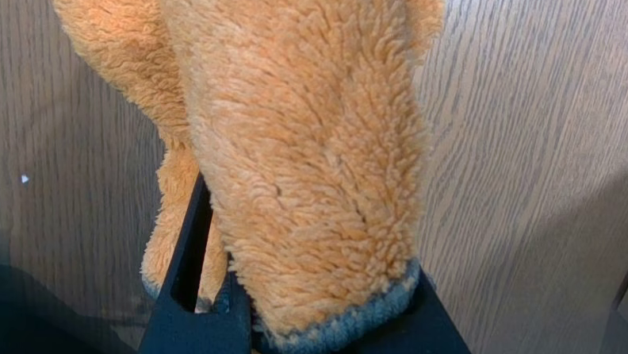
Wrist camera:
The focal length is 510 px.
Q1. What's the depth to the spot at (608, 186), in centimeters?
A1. approx. 51.1 centimeters

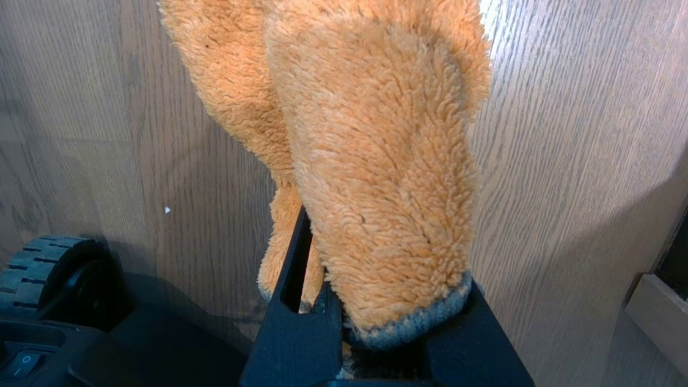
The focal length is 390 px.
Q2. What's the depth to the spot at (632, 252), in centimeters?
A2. approx. 49.5 centimeters

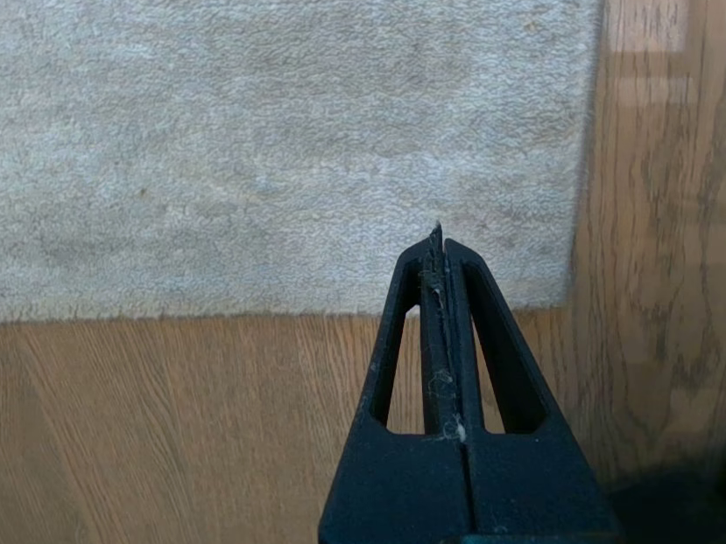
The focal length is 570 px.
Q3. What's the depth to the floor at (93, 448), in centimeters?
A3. approx. 57.9 centimeters

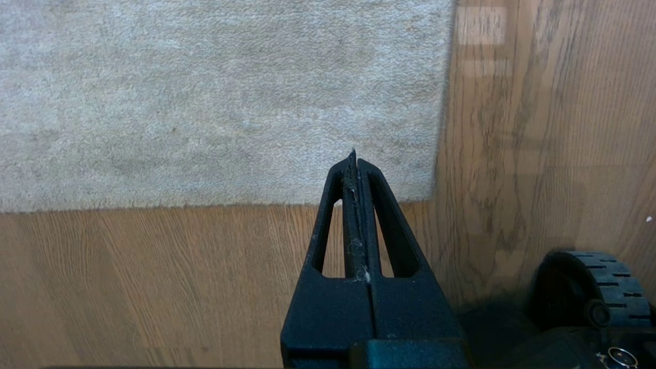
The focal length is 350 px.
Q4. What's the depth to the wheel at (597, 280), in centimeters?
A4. approx. 41.6 centimeters

